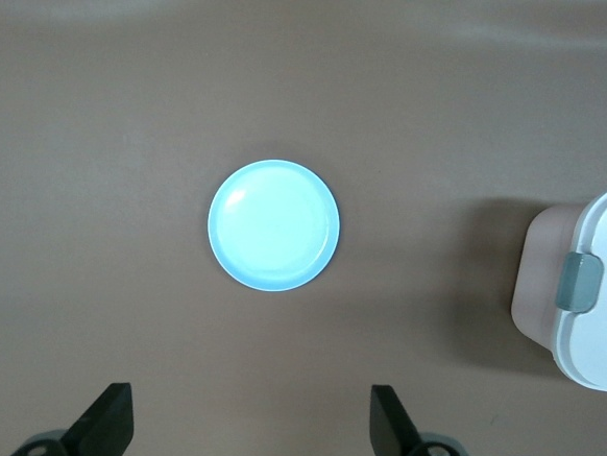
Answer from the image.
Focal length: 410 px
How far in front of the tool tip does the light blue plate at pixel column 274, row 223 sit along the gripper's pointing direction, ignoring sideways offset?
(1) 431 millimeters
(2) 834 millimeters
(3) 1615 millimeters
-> (1)
